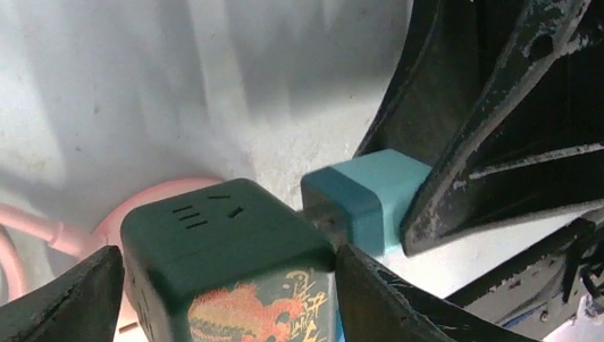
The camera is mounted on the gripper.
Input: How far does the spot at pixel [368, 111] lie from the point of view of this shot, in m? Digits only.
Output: 0.26
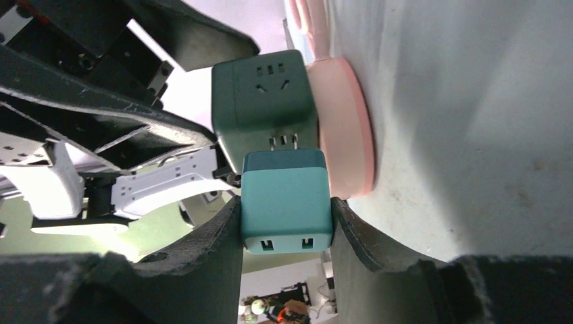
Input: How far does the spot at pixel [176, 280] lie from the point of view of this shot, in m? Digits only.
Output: 0.05
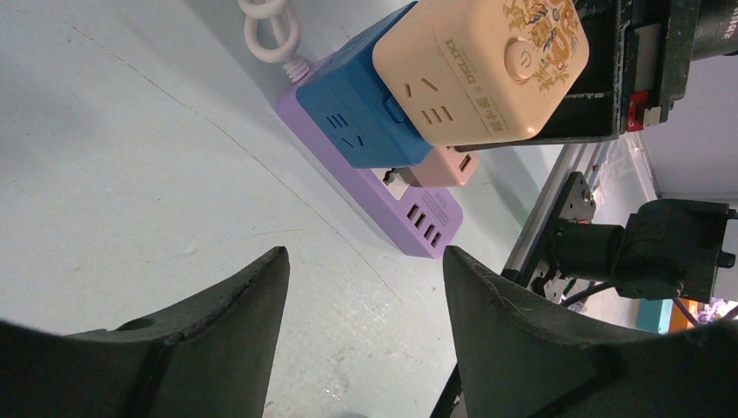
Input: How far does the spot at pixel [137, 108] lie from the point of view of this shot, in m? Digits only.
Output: 0.19
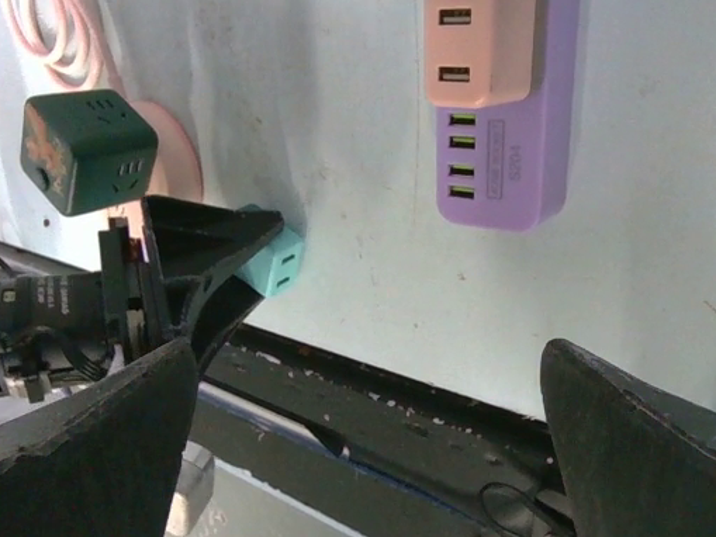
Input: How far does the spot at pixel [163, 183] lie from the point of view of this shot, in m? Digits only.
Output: 0.40
